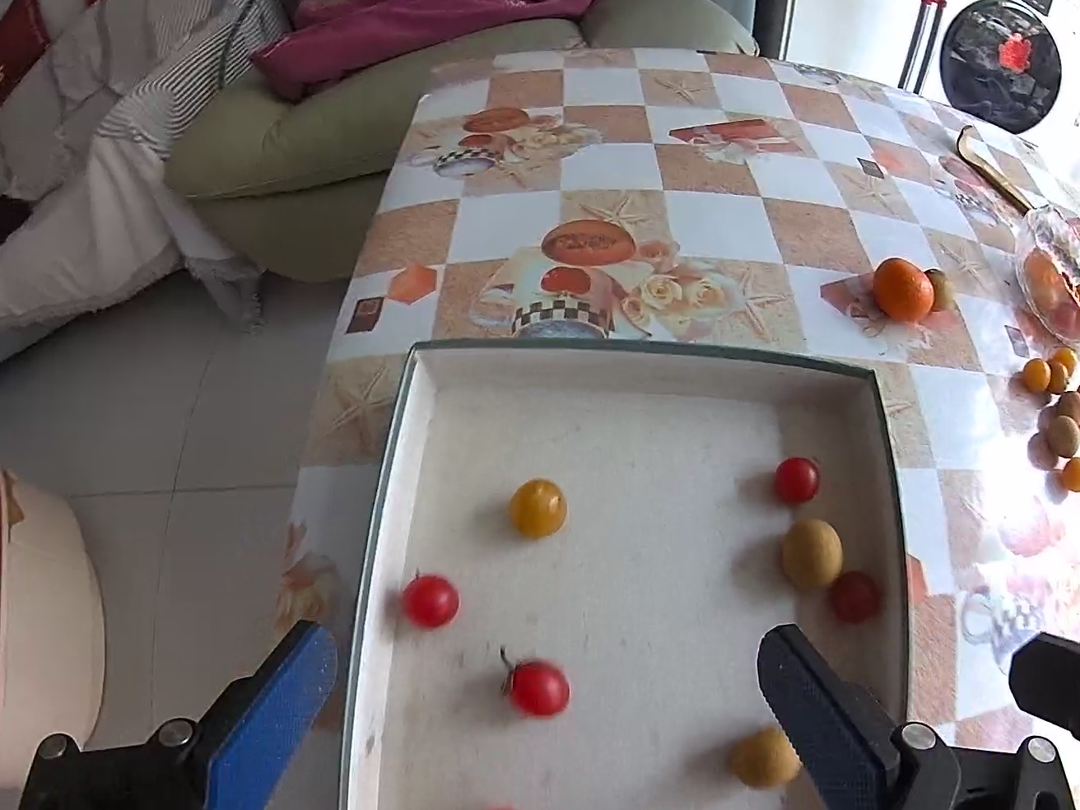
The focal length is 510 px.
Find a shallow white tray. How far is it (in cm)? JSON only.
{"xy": [622, 366], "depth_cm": 21.8}
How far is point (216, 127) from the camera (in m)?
0.561
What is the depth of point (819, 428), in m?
0.217
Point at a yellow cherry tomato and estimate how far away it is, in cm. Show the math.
Pixel: (537, 508)
Edges: (510, 522), (565, 495)
Span in pixels = sqrt((565 - 510)^2 + (522 - 495)^2) = 61 px
Actual span ≈ 2.4 cm
Depth = focal length * actual span / span in pixels = 510 * 2.4 / 61 = 20.1 cm
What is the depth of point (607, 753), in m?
0.177
